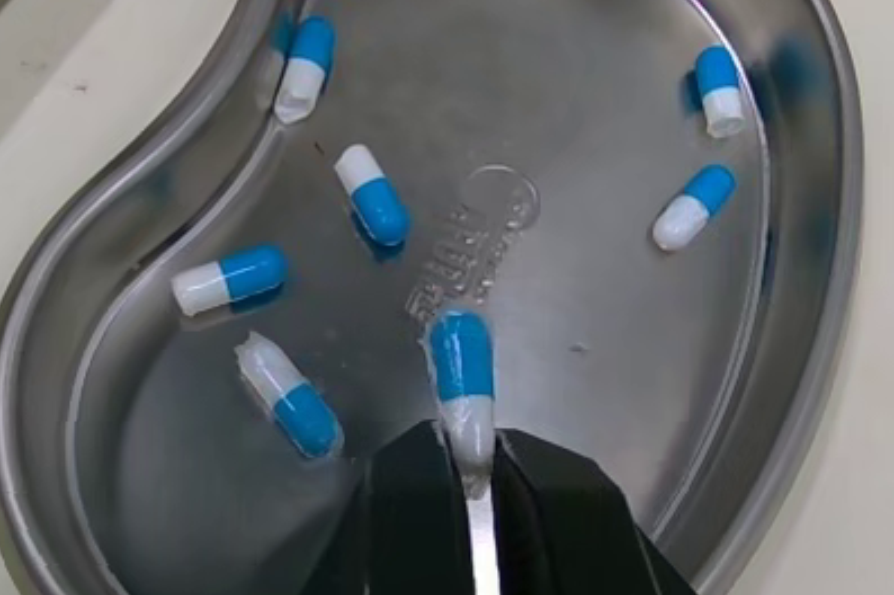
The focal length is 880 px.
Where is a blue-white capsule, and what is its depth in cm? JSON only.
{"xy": [248, 273], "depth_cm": 14.7}
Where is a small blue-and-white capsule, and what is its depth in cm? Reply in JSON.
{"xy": [708, 192], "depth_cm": 16.5}
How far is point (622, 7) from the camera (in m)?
0.18
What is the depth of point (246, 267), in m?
0.15
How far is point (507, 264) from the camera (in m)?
0.17
